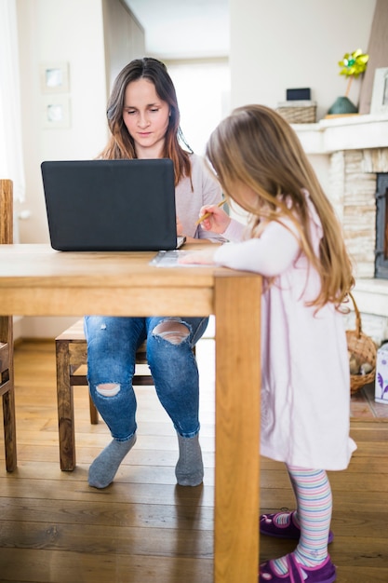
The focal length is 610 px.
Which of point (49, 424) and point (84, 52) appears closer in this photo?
point (49, 424)

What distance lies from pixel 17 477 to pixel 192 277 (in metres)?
1.12

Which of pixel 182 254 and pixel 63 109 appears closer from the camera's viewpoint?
pixel 182 254

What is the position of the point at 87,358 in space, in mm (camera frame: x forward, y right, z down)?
(1545, -271, 170)

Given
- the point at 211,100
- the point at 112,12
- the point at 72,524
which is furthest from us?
the point at 211,100

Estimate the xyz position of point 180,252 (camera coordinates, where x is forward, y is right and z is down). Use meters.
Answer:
(1.31, -0.03, -0.08)

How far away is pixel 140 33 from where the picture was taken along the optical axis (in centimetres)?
493

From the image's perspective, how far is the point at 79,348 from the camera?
1.75 meters

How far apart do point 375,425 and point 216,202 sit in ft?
3.33

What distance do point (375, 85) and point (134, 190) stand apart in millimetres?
2166

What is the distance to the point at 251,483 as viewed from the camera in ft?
3.43

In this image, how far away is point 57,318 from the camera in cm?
349

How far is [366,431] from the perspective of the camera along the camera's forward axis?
2139mm

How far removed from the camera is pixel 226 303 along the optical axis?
982 millimetres

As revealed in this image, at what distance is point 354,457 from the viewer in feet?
6.26

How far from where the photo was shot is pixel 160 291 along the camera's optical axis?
0.99 m

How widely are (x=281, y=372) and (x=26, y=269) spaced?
0.51 meters

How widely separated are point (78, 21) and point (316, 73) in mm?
1316

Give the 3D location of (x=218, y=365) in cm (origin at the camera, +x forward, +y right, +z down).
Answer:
(101, 4, 12)

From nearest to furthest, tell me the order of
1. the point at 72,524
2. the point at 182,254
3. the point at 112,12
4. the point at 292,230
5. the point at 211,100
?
the point at 292,230 < the point at 182,254 < the point at 72,524 < the point at 112,12 < the point at 211,100

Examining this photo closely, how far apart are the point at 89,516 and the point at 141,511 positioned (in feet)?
0.44

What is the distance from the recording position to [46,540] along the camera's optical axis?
1449 mm

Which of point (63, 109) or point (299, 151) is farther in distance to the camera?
point (63, 109)
